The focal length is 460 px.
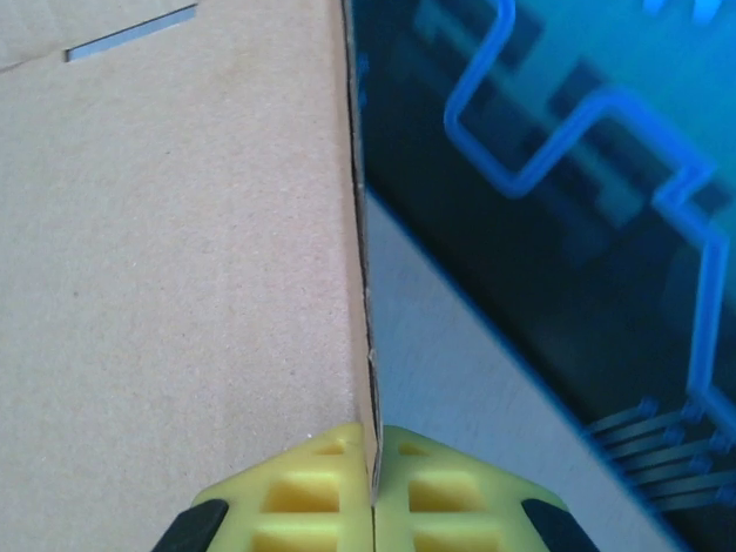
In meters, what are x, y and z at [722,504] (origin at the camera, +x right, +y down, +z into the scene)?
(0.371, 0.239, 0.476)

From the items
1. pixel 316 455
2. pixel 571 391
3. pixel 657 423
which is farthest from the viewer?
pixel 571 391

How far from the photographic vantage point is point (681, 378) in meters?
0.454

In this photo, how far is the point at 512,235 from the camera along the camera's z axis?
527 millimetres

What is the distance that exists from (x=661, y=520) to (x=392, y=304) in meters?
0.403

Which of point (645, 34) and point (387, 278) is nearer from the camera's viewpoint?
point (645, 34)

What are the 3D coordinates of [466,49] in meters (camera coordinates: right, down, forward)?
(0.102, -0.235, 0.476)

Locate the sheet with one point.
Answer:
(166, 227)

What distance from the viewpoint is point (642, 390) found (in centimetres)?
48.9

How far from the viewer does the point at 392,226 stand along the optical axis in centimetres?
62.2

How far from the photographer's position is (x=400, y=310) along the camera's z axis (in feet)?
1.816

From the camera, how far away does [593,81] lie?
15.91 inches

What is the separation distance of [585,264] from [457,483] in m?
0.462

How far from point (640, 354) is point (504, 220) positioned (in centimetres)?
20.0

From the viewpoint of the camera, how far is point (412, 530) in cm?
5.7

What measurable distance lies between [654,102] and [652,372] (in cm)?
26.9

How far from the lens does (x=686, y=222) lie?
397 mm
